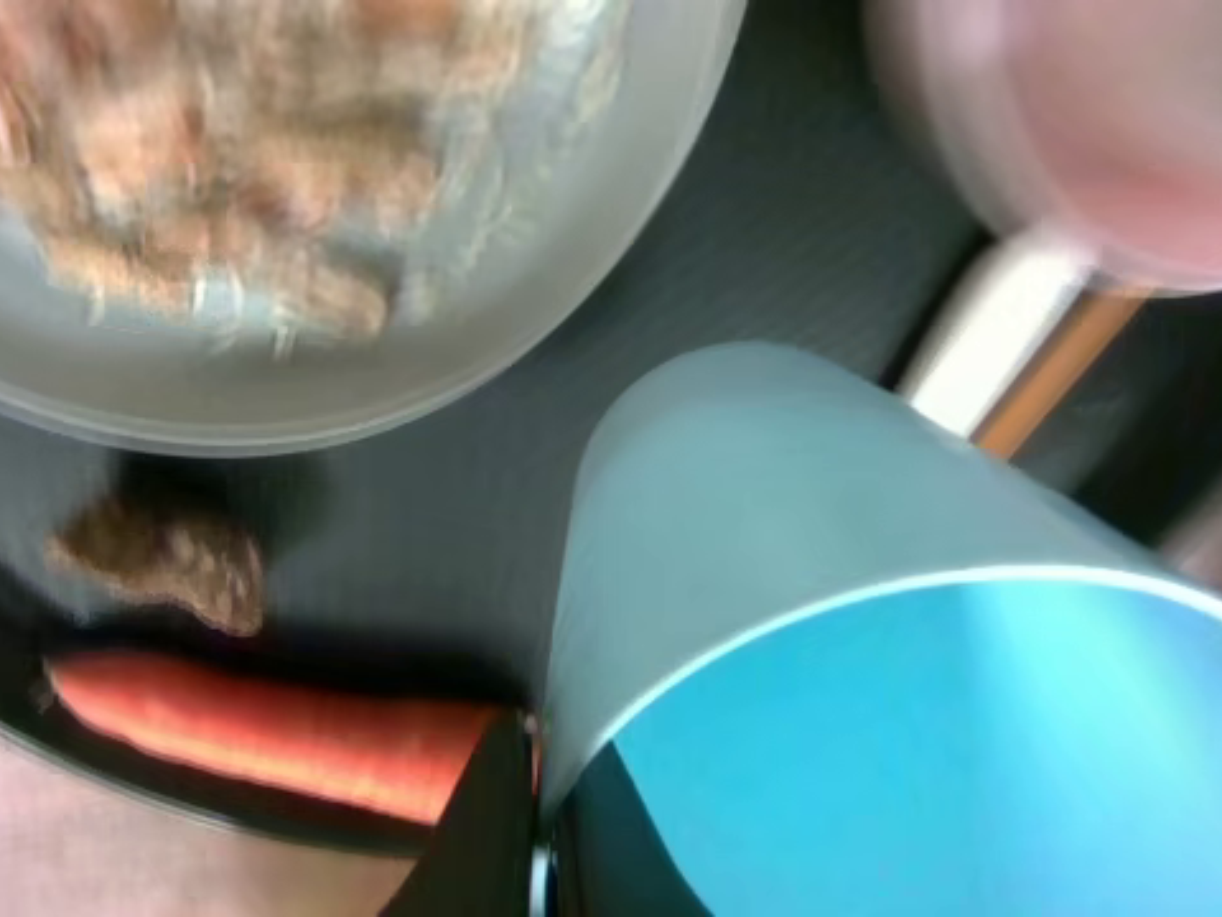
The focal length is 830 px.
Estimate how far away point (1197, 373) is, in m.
0.21
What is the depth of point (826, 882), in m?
0.11
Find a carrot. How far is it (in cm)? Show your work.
Position in the image: (367, 752)
Endpoints: (258, 782), (274, 681)
Size in pixels = √((274 − 258)² + (782 − 681)²) = 102 px
True size ≈ 2.5 cm
Depth = focal length × true size ÷ size in pixels = 830 × 2.5 ÷ 102 = 20.3 cm
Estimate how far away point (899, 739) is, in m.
0.12
